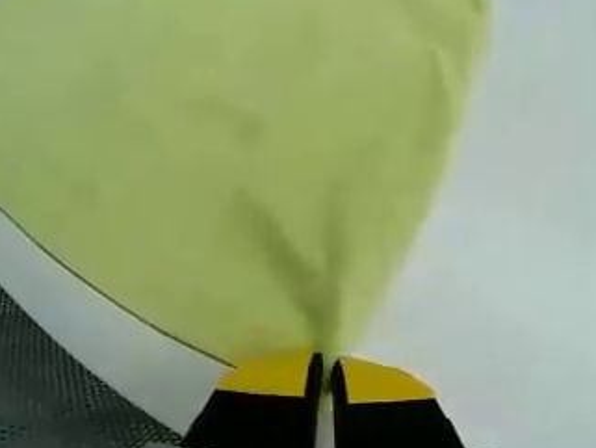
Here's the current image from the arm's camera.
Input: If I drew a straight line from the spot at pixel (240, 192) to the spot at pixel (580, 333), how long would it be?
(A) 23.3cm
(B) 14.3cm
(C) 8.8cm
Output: B
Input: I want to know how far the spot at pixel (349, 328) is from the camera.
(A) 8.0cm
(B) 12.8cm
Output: B
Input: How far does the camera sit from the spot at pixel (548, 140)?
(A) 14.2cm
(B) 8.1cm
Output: A
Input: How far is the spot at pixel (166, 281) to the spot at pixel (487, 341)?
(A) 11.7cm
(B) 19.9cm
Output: A
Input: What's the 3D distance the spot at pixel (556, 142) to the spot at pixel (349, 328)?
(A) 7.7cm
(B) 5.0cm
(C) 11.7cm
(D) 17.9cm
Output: C
